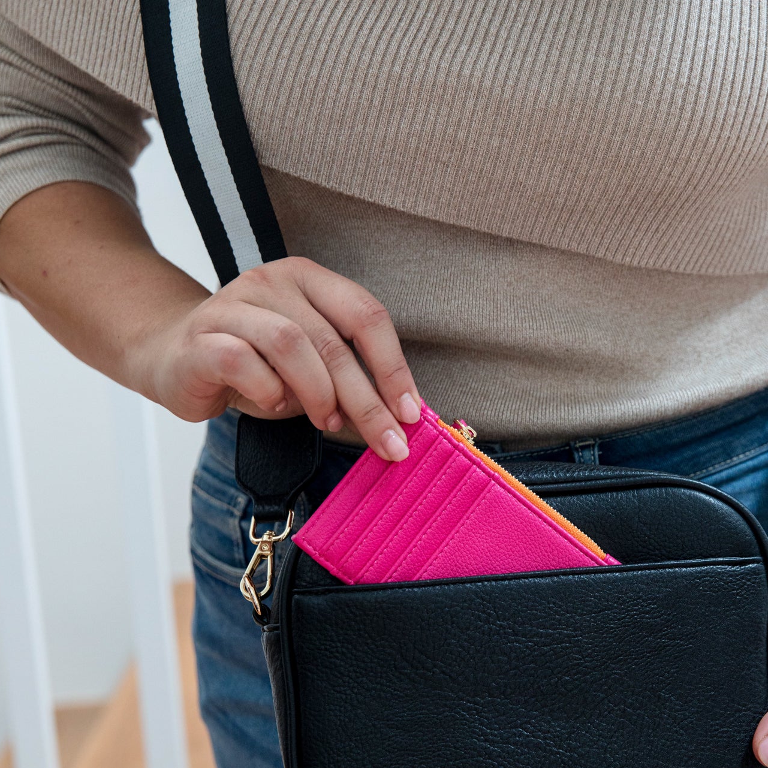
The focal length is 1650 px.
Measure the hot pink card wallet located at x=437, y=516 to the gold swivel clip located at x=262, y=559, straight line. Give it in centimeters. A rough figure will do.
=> 9
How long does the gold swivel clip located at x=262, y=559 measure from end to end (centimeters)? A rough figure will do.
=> 4
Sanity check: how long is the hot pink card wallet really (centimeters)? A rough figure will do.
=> 12
